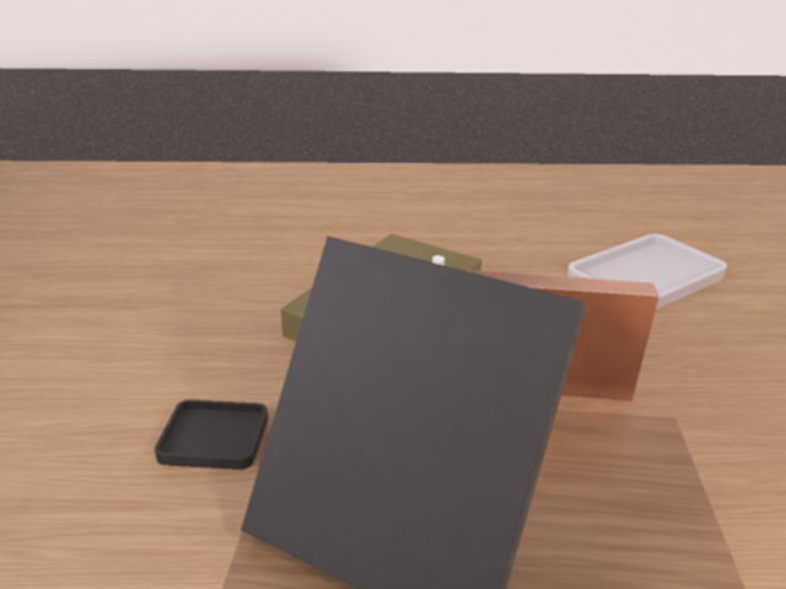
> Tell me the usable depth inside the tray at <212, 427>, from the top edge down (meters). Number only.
0.008
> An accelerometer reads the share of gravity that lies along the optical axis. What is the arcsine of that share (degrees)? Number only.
31
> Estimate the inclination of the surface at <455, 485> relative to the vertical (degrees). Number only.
35
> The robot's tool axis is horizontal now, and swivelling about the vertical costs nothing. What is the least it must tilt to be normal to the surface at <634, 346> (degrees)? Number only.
0
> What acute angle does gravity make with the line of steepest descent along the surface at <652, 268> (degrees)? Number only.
90
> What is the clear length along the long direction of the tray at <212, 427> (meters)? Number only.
0.072
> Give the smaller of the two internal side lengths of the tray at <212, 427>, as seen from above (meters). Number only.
0.061
